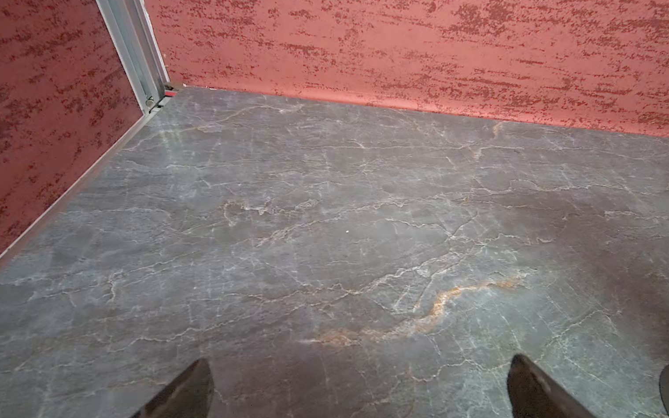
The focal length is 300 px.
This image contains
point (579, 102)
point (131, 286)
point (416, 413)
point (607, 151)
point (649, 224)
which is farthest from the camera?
point (579, 102)

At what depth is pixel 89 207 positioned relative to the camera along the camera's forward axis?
26.5cm

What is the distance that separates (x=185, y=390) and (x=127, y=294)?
16.0 centimetres

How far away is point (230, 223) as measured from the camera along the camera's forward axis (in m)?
0.258

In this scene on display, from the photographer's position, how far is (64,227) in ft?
0.821

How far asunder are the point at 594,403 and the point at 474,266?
0.337ft

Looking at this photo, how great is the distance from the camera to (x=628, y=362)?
7.25 inches

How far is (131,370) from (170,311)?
35 millimetres

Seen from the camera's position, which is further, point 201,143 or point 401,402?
point 201,143

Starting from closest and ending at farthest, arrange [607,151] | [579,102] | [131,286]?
1. [131,286]
2. [607,151]
3. [579,102]

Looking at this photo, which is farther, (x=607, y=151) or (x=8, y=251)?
(x=607, y=151)

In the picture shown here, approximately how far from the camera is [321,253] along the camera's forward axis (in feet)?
0.785

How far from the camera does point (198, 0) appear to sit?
37.6cm

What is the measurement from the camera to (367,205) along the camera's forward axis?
27.6 cm

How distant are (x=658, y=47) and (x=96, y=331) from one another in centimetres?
63.1

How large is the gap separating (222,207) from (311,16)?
25.4 centimetres

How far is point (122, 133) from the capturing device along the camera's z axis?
1.370 feet

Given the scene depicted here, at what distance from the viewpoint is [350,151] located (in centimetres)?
33.2

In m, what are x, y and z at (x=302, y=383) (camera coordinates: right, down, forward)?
(-0.018, 0.095, 0.177)

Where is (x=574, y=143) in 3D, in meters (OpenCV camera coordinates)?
(0.315, -0.080, 0.362)

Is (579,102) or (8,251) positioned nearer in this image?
(8,251)

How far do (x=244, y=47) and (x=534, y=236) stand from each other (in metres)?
0.405

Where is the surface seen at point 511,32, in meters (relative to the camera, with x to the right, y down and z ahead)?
(0.222, -0.207, 0.351)
